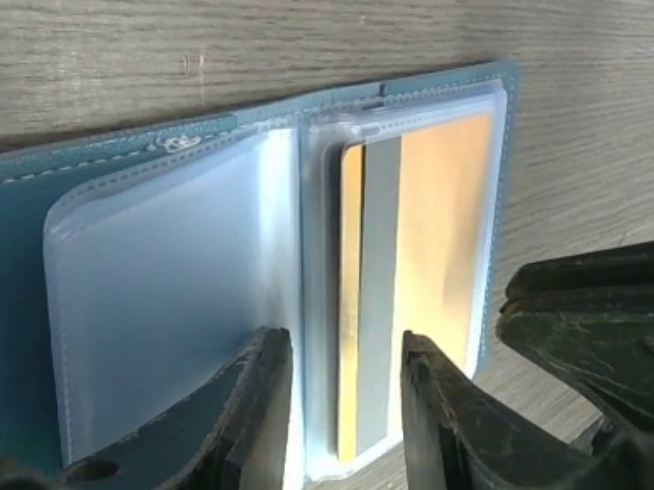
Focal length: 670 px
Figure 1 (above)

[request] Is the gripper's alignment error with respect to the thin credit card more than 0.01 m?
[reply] Yep
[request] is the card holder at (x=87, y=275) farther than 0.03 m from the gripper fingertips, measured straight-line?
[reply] Yep
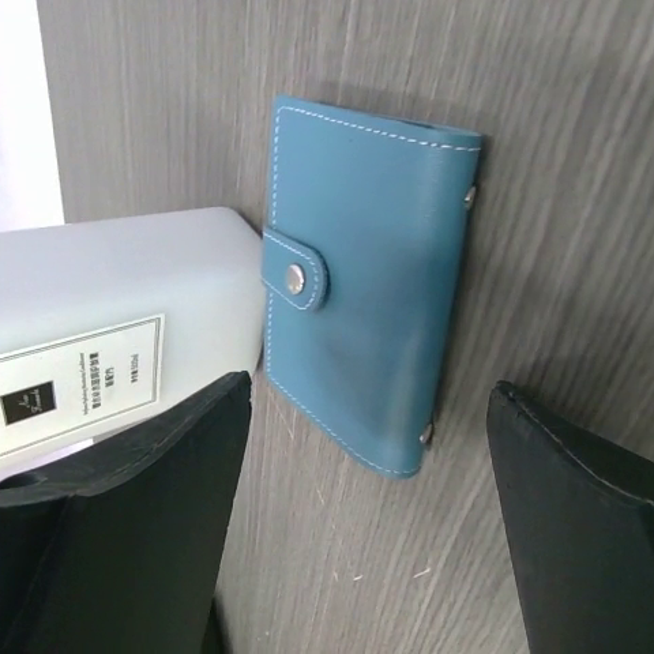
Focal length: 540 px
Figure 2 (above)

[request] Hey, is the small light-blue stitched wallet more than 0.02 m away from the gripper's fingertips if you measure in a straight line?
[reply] Yep
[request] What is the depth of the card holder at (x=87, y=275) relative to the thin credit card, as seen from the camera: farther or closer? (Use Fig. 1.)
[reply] closer
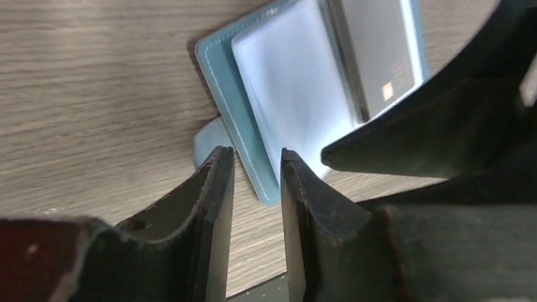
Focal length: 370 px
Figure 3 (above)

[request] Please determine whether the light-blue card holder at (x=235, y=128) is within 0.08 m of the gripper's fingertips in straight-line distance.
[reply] Yep
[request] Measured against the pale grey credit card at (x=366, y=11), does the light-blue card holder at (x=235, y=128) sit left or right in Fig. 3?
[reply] left
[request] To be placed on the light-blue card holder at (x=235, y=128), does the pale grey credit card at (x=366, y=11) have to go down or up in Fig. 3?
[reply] down
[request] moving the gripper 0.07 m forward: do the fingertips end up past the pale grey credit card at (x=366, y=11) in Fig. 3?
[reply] Nope
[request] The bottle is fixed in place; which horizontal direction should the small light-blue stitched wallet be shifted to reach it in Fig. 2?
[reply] left
